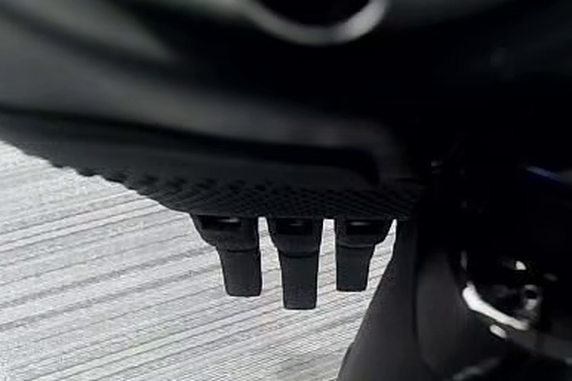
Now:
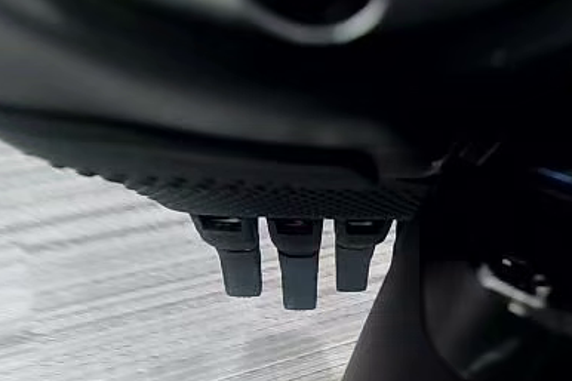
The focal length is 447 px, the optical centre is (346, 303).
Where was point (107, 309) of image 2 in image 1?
[75, 377]
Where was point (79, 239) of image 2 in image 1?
[47, 314]
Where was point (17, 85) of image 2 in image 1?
on the gripper
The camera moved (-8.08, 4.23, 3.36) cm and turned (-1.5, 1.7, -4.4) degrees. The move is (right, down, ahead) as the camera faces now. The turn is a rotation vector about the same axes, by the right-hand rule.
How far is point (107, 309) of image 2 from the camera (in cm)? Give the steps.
Match in image 1: (75, 377)
Lens distortion: small
With the camera's turn undone = (75, 377) rotated by (1.5, -1.7, 4.4) degrees = (53, 345)
Parallax in x = 53 - 107 = -54 px
Pixels from centre = 53 - 346 = -293 px
Depth = (focal length * move right - pixels from centre * move ahead) / parallax = (447 * (-8.08) - (-293) * 3.36) / (-54) = (-3611.76 - (-984.48)) / (-54) = -2627.28 / (-54) = 48.7 cm
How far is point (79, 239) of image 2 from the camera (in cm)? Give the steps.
Match in image 1: (47, 314)
Lens distortion: small
With the camera's turn undone = (47, 314) rotated by (1.5, -1.7, 4.4) degrees = (28, 278)
Parallax in x = 28 - 79 = -51 px
Pixels from centre = 28 - 346 = -318 px
Depth = (focal length * move right - pixels from centre * move ahead) / parallax = (447 * (-8.08) - (-318) * 3.36) / (-51) = (-3611.76 - (-1068.48)) / (-51) = -2543.28 / (-51) = 49.9 cm
